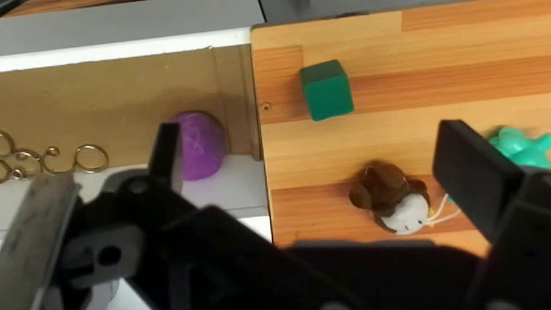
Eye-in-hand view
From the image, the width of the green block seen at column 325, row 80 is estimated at 3.1 centimetres.
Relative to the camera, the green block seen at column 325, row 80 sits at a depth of 32.2 centimetres.
